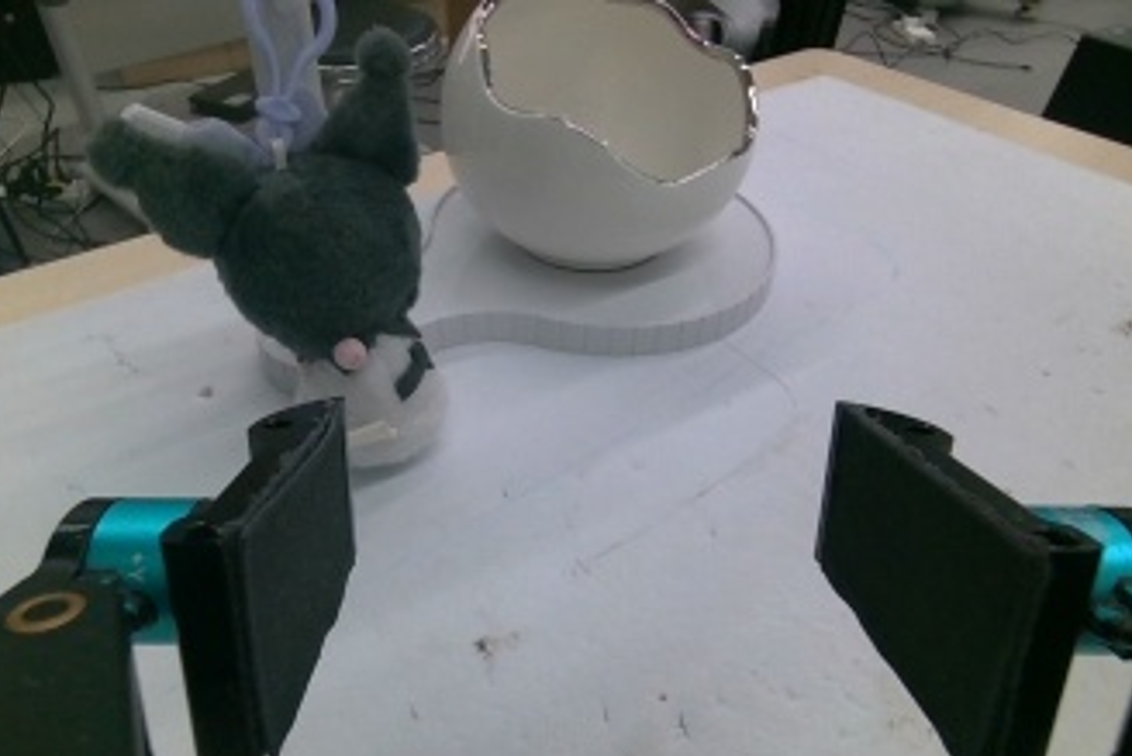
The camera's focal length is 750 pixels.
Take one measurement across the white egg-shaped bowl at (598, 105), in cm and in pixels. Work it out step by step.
True size ≈ 13.1 cm
Opposite edges: (443, 134), (754, 134)
Size in the image = 754 - 443 = 311 px
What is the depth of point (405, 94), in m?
0.226
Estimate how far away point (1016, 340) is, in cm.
32.9
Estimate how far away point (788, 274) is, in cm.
36.3
